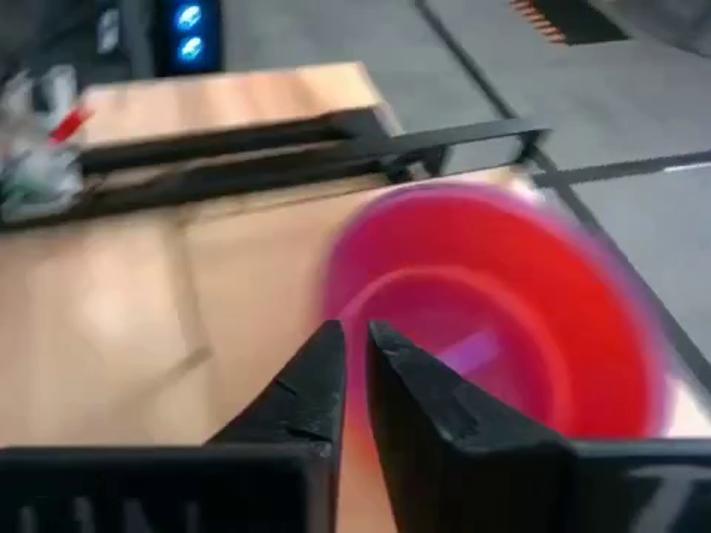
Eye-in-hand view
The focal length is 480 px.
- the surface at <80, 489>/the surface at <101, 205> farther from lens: surface at <101, 205>
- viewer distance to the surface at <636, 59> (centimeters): 229
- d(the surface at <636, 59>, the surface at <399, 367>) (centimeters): 273
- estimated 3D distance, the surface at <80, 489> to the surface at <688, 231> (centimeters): 203
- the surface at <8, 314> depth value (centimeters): 31
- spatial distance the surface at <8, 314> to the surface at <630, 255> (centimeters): 171
